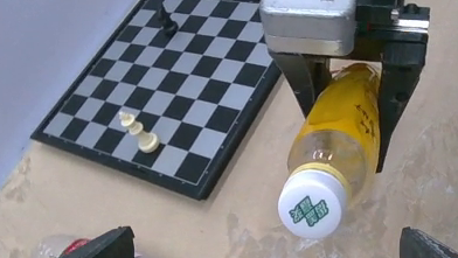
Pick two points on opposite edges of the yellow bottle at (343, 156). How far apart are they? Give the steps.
Physical size ≈ 4.7 cm
Edge pixels: (299, 132), (374, 173)
Apparent size = √((374 - 299)² + (173 - 132)²) = 85 px
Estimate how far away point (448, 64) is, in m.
0.521
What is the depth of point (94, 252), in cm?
11.9
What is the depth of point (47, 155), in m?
0.638
